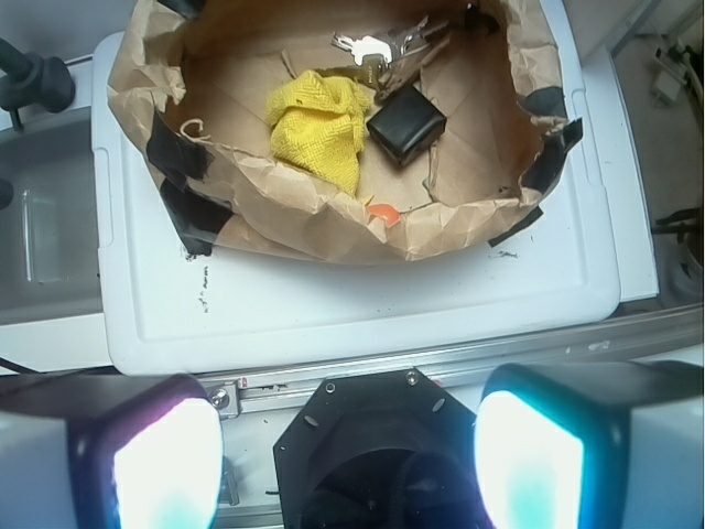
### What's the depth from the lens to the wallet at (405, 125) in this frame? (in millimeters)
About 257mm from the camera.

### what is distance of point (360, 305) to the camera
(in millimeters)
Point (360, 305) sits about 279mm away.

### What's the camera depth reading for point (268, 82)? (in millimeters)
Approximately 282mm.

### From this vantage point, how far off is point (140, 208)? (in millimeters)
Looks like 284mm.

